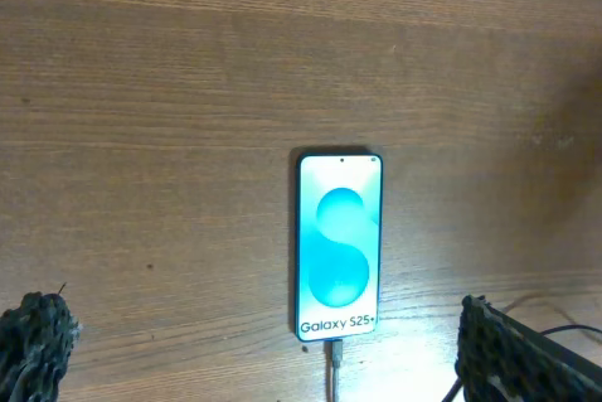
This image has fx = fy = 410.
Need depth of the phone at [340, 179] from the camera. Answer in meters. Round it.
approximately 0.34 meters
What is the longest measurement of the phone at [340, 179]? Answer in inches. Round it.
approximately 6 inches
